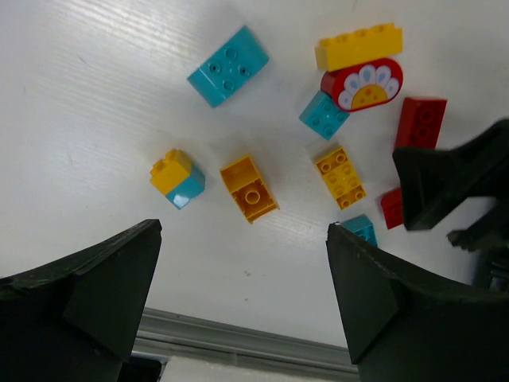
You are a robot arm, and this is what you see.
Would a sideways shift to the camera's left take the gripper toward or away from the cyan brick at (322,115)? away from
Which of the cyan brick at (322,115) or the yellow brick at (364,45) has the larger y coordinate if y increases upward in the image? the yellow brick
